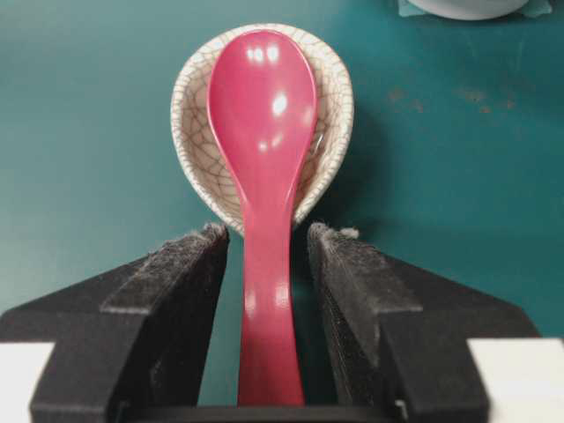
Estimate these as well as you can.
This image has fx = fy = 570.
- pixel [189, 244] camera depth: 0.143 meters
- pixel [84, 222] z-depth: 0.199 meters
- pixel [81, 252] camera distance: 0.193 meters
- pixel [532, 45] depth value: 0.234 meters
- distance pixel [555, 180] to pixel [84, 222]: 0.164 meters
- range pixel [81, 252] to pixel [532, 45]: 0.193 meters
